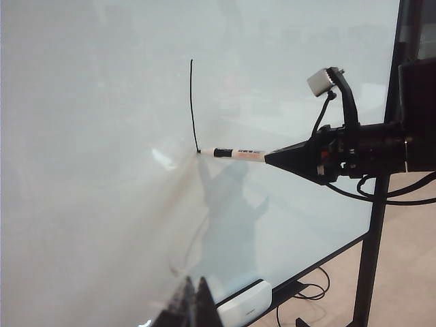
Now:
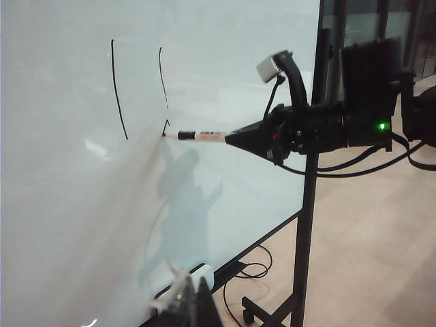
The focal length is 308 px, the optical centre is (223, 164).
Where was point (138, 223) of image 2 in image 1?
[202, 233]
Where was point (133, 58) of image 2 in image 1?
[208, 76]
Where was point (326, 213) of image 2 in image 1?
[393, 237]
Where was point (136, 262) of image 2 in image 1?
[198, 271]
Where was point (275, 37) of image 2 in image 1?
[348, 51]
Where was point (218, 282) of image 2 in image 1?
[276, 300]
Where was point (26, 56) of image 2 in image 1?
[117, 75]
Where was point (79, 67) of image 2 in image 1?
[160, 84]
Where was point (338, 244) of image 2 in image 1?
[406, 272]
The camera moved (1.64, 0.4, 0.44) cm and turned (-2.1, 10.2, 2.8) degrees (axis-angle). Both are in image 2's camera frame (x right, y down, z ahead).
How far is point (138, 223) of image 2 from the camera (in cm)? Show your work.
Match in image 1: (202, 233)
Lens distortion: small
With the camera's turn undone = (202, 233) rotated by (2.1, -10.2, -2.8) degrees = (149, 225)
Shift in x = 149 - 138 = 11 px
Pixels from centre = 149 - 223 = -74 px
Depth = (focal length * move right - pixels from centre * move ahead) / shift = (308 * 1.64 - (-74) * 0.44) / 11 = (505.12 - (-32.56)) / 11 = 537.68 / 11 = 48.9 cm
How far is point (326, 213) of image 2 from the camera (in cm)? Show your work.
Match in image 1: (393, 237)
Lens distortion: small
With the camera's turn undone = (393, 237) rotated by (2.1, -10.2, -2.8) degrees = (329, 214)
Shift in x = 329 - 326 = 3 px, too small to triangulate
Depth by eye ~ 201.9 cm
